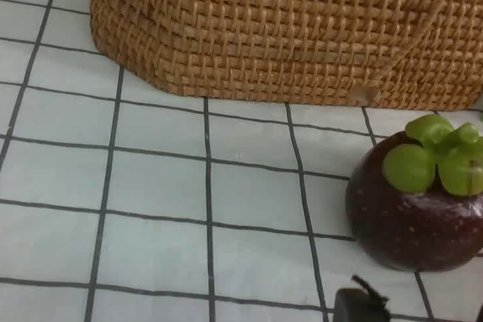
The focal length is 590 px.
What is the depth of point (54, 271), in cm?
24.2
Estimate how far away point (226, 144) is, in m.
0.316
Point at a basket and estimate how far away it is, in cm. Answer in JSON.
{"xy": [358, 20], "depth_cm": 31.3}
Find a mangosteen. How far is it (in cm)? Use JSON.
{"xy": [422, 200], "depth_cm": 25.2}
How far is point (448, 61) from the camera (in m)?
0.343
